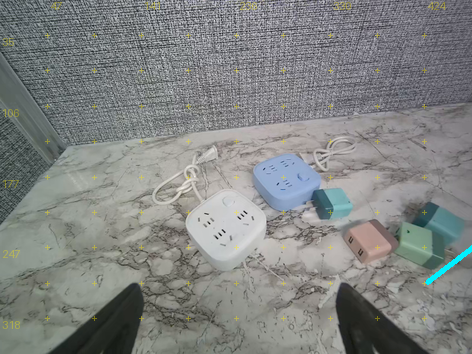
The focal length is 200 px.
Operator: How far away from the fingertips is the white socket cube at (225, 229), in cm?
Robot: 17.7
